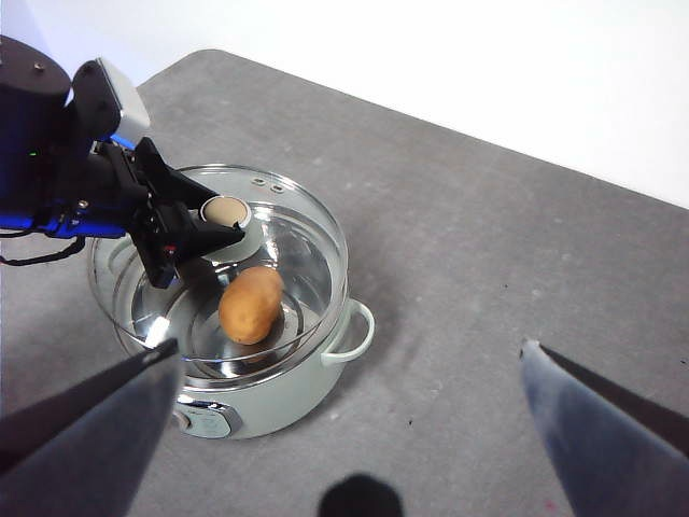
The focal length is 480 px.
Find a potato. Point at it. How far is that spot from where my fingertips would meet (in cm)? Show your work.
Where the fingertips would meet: at (352, 350), depth ~ 13.4 cm
Potato: at (251, 306), depth ~ 52.3 cm
Ahead = object depth - fingertip depth = 52.3 - 13.4 = 38.9 cm
Right of the fingertips ~ -11.0 cm
Down from the fingertips ~ 2.8 cm
Straight-line distance = sqrt(ahead**2 + right**2 + down**2) = sqrt(38.9**2 + (-11.0)**2 + 2.8**2) = 40.5 cm
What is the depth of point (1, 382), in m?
0.572
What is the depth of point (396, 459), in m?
0.521
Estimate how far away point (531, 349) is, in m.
0.125
